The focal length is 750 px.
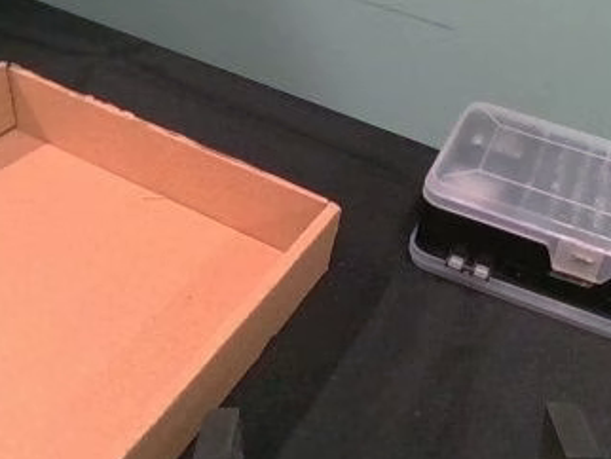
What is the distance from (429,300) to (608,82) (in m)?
0.385

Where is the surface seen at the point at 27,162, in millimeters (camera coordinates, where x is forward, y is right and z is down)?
(392, -144, -36)

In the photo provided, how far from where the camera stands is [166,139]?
0.364m

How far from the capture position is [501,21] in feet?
2.132

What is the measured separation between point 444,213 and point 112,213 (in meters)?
0.161

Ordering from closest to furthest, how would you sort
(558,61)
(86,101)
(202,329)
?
(202,329), (86,101), (558,61)

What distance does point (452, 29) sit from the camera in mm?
677

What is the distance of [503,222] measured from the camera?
13.16 inches

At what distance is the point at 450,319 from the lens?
13.66 inches

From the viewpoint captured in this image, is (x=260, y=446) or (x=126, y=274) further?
(x=126, y=274)

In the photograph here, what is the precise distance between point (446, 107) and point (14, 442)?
1.804 feet

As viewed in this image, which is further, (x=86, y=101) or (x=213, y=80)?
(x=213, y=80)

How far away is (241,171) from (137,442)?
149 mm

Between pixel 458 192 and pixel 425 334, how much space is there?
0.217 ft

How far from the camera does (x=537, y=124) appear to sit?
0.391 metres

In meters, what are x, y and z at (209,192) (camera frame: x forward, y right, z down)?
(0.369, -0.047, -0.019)

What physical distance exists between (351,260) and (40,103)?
0.598ft

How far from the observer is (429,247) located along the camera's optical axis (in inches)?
14.16

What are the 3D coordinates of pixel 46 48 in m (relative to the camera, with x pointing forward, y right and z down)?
(0.479, -0.167, -0.117)

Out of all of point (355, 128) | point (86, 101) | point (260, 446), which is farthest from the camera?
point (355, 128)

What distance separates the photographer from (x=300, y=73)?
2.586ft

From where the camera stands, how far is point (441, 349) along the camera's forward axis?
0.333 meters

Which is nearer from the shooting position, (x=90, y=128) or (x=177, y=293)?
(x=177, y=293)
